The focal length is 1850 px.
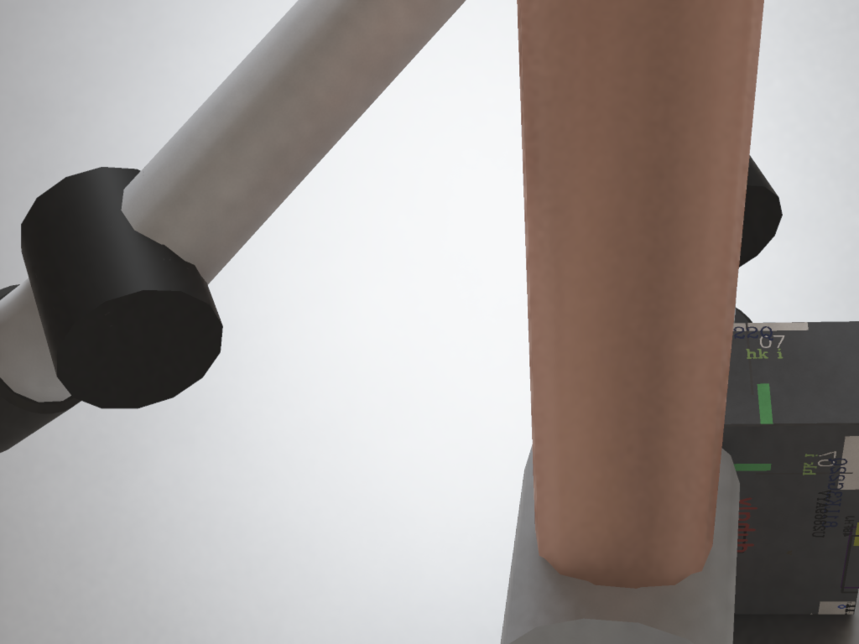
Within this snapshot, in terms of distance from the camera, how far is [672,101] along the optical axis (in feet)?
1.89

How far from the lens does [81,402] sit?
113.6 centimetres

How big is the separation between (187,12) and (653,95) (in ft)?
2.80

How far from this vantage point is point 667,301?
648mm

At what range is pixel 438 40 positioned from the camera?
1.33 m

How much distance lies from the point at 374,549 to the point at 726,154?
0.49 meters

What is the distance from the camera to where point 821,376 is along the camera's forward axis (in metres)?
0.89

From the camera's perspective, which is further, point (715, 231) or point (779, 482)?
point (779, 482)

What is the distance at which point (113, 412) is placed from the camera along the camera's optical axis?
112.9cm

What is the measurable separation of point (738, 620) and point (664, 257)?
42.3 cm

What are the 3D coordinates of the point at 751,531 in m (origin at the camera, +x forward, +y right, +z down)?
(0.942, 0.163, 0.106)

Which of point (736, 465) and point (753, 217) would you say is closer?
point (736, 465)

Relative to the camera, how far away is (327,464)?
109.1 cm

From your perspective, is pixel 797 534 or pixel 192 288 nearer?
pixel 192 288

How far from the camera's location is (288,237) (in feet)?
3.98

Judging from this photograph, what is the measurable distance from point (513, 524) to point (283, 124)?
1.294 ft

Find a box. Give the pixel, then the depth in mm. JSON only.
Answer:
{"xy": [795, 465], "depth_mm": 899}

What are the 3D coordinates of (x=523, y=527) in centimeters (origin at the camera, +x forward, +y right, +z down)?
(84.2, 4.2, 9.3)
